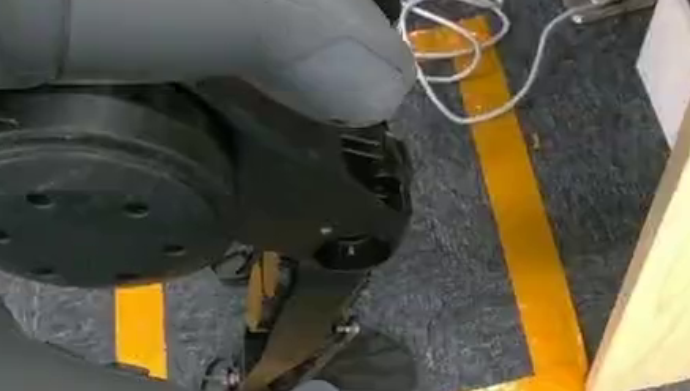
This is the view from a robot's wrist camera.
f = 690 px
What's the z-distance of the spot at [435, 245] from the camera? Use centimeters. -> Roughly 92.5 centimeters.
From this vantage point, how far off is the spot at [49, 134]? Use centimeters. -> It's 27.0 centimeters away.
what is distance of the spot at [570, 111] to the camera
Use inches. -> Somewhere near 39.9 inches.
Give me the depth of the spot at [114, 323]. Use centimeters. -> Roughly 99.0 centimeters from the viewpoint.
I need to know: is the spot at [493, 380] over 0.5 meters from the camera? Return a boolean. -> True
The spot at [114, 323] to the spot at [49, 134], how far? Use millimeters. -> Around 779 millimeters.
